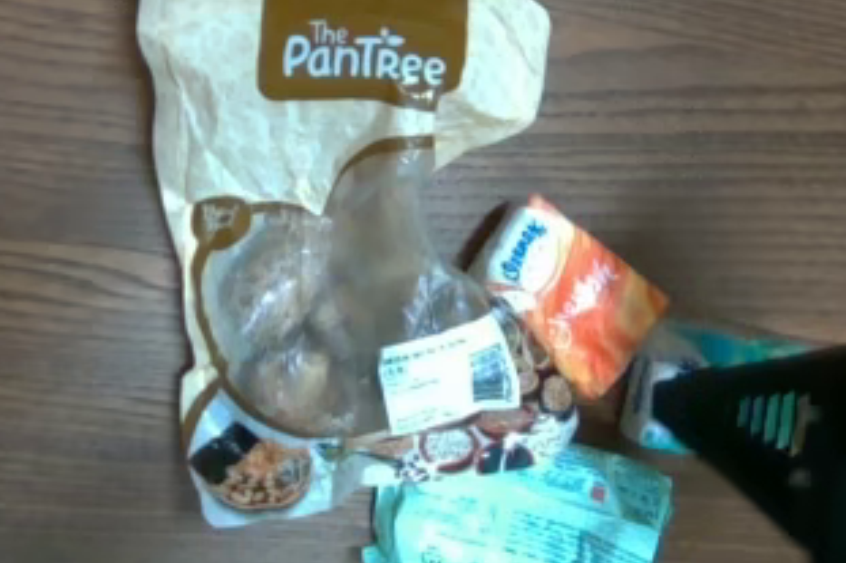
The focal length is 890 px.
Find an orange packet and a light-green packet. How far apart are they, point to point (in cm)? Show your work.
Orange packet: at (586, 303), depth ≈ 35.0 cm
Light-green packet: at (545, 534), depth ≈ 34.5 cm
Difference in the image plane ≈ 9.2 cm
Depth difference = 35.0 − 34.5 = 0.5 cm
Straight-line distance = √(difference in the image plane² + depth difference²) = √(9.2² + 0.5²) = 9.2 cm
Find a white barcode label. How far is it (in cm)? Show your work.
Position in the image: (447, 373)
Edge pixels: (381, 391), (510, 359)
Size in pixels = √((510 − 381)² + (391 − 359)²) = 133 px
Physical size ≈ 4.7 cm
Distance = focal length × physical size ÷ size in pixels = 890 × 4.7 ÷ 133 = 31.5 cm
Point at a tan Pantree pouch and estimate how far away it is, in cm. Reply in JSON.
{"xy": [344, 47], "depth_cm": 28.6}
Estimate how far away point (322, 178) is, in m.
0.31
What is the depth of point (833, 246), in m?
0.41
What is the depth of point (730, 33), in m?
0.40
